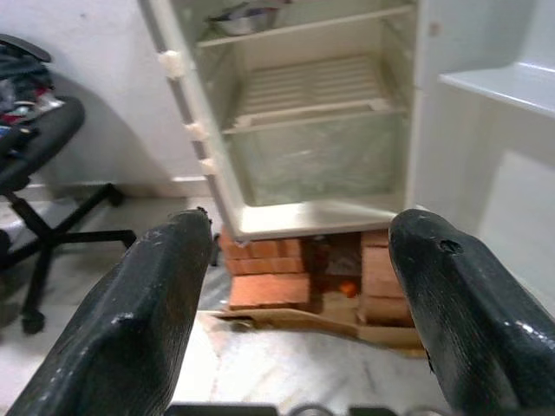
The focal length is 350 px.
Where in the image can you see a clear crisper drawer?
[316,161]

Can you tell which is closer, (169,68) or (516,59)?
(516,59)

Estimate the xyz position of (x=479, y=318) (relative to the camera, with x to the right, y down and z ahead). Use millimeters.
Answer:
(35, 19, 60)

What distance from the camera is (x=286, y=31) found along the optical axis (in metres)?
0.59

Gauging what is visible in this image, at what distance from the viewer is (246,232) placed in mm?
841

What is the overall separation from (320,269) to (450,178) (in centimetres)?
53.2

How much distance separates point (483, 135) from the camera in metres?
0.47

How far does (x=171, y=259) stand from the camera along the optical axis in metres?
0.07

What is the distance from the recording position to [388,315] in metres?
0.80

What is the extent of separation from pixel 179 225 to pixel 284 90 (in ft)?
2.52

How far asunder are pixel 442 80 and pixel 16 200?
1.22 metres

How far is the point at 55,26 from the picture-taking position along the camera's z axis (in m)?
1.02

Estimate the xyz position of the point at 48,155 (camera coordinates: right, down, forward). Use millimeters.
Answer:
(-602, -136, 917)

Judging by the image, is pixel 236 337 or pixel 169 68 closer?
pixel 169 68

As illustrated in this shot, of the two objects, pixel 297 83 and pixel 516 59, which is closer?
pixel 516 59

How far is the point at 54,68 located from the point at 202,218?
1301 mm

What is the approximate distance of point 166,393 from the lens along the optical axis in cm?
7.3

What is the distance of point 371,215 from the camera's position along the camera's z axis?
0.82 meters
